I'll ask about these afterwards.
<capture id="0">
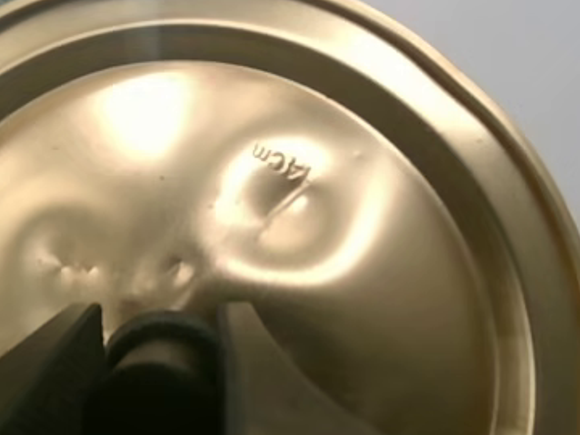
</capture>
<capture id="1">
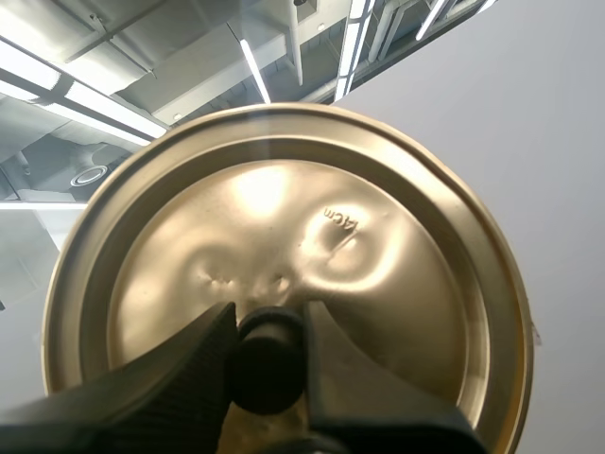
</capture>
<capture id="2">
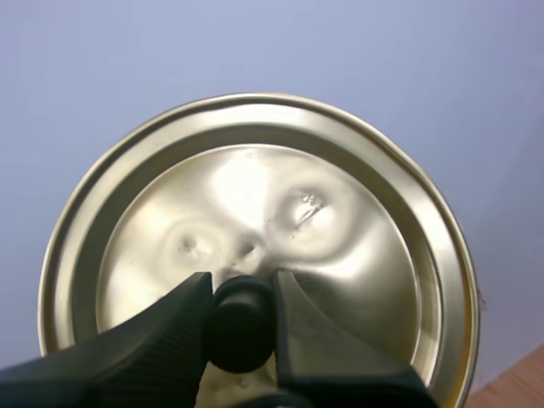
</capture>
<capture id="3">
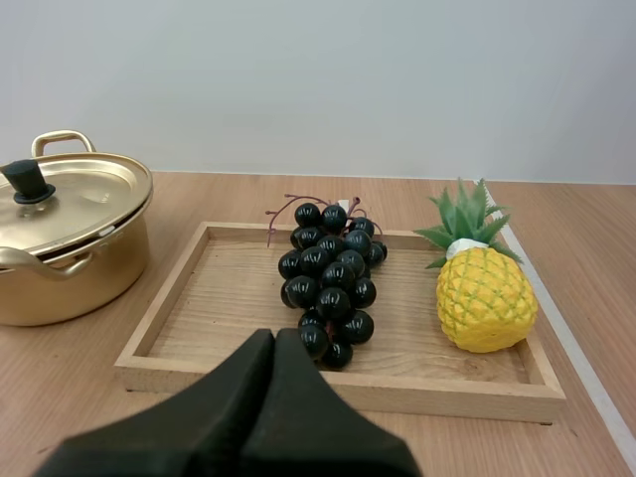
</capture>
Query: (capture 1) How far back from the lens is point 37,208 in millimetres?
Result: Maybe 3069 millimeters.
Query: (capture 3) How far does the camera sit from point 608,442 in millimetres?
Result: About 214 millimeters.
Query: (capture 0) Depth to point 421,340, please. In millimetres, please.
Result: Somewhere near 143 millimeters.
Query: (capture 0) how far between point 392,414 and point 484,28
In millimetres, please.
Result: Best guess: 363 millimeters.
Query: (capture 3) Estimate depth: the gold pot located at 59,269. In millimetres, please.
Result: 246 millimeters from the camera.
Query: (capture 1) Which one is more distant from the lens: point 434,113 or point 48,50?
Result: Point 48,50 sits farther back.
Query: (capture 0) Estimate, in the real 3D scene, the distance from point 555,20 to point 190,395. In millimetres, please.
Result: Roughly 414 millimeters in a straight line.
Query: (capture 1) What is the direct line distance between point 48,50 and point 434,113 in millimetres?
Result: About 2738 millimeters, straight-line.
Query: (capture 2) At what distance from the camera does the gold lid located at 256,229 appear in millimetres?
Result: It's 146 millimeters away.
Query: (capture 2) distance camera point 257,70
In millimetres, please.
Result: The depth is 286 millimeters.
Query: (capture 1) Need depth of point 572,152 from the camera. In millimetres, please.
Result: Around 403 millimeters.
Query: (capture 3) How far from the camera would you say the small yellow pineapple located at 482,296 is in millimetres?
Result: Roughly 224 millimeters from the viewpoint.
